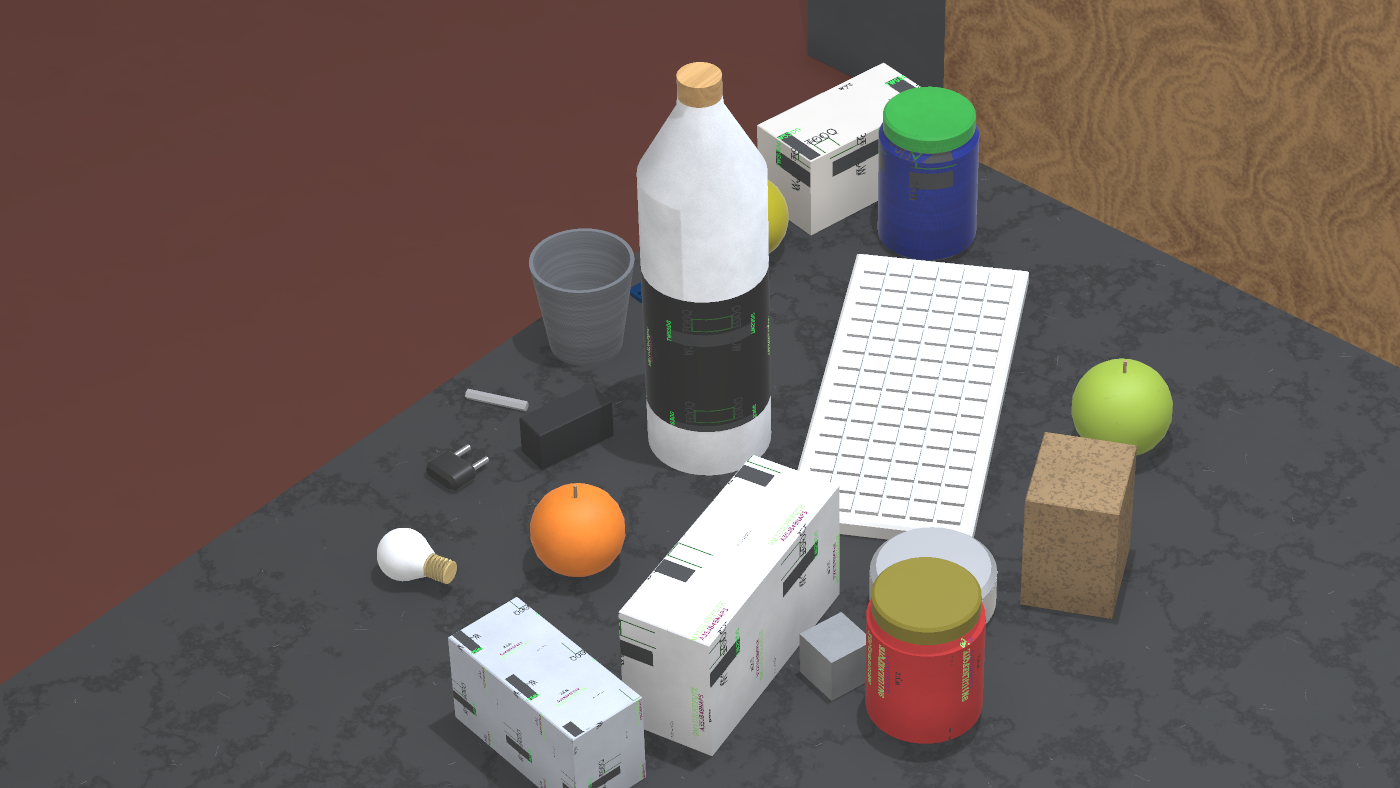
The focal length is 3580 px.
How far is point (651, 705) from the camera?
7.580 ft

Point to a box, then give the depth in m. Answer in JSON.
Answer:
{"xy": [830, 148], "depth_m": 2.699}

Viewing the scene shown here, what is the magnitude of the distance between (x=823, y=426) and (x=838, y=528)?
16.4cm

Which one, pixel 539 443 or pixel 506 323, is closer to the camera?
pixel 539 443

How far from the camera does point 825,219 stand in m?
2.734

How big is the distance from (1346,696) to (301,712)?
683 millimetres

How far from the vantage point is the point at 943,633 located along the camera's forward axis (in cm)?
224.9

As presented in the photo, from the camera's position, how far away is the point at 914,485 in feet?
8.160

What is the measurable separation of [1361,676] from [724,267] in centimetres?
50.1

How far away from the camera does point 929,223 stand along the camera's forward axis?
105.31 inches

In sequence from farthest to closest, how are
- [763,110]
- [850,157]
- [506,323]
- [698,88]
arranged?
[763,110], [506,323], [850,157], [698,88]

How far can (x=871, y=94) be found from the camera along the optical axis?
9.030ft

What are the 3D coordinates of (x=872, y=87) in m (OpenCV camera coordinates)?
(0.133, -0.236, 2.760)

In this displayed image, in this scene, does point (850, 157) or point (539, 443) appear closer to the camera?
point (539, 443)

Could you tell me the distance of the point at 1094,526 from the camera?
235.1 cm

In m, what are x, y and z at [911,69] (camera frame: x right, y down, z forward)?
(0.242, -0.371, 4.101)

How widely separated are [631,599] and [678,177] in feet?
0.954

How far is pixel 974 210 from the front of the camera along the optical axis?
106.16 inches
